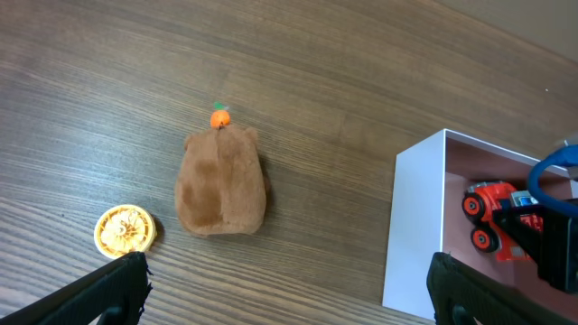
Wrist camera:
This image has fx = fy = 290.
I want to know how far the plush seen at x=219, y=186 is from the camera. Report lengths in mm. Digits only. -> 251
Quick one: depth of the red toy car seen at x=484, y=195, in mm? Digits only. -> 364
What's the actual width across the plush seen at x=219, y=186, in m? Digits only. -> 0.077
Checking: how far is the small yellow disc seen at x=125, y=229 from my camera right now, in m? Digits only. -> 0.272
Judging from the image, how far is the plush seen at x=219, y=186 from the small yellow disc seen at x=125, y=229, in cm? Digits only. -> 10.6
